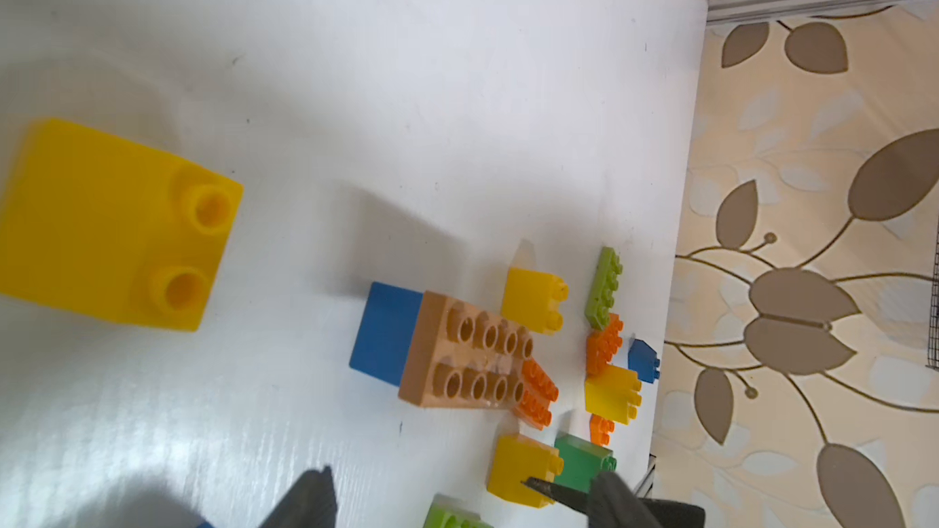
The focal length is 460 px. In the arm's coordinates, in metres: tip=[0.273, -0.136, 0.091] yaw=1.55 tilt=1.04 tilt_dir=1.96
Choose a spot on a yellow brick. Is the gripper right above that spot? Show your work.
Yellow brick: pixel (113, 222)
Spot straight below the gripper: (244, 397)
Gap right in the picture: about -0.039 m
Gap up in the picture: about 0.054 m
Picture right, in the arm's axes = (cos(yaw), sin(yaw)) = (cos(1.55), sin(1.55)) = (0.021, 1.000)
Picture up, in the arm's axes = (-sin(yaw), cos(yaw)) = (-1.000, 0.021)
Move = gap right * picture right + gap up * picture up = -0.039 * (0.021, 1.000) + 0.054 * (-1.000, 0.021) = (-0.055, -0.038) m
New position = tip + move = (0.273, -0.136) + (-0.055, -0.038) = (0.218, -0.174) m
Length of the move = sqrt((-0.055)^2 + (-0.038)^2) = 0.067 m
Lined up (within 0.02 m)? 0.067 >= 0.02, so no
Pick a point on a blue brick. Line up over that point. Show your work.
Blue brick: pixel (379, 355)
Spot straight below the gripper: (244, 397)
Gap right in the picture: about 0.046 m
Gap up in the picture: about 0.000 m
Picture right, in the arm's axes = (cos(yaw), sin(yaw)) = (cos(1.55), sin(1.55)) = (0.021, 1.000)
Picture up, in the arm's axes = (-sin(yaw), cos(yaw)) = (-1.000, 0.021)
Move = gap right * picture right + gap up * picture up = 0.046 * (0.021, 1.000) + 0.000 * (-1.000, 0.021) = (0.001, 0.046) m
New position = tip + move = (0.273, -0.136) + (0.001, 0.046) = (0.274, -0.090) m
Length of the move = sqrt(0.001^2 + 0.046^2) = 0.046 m
Lined up before the move (within 0.02 m)? 0.046 >= 0.02, so no
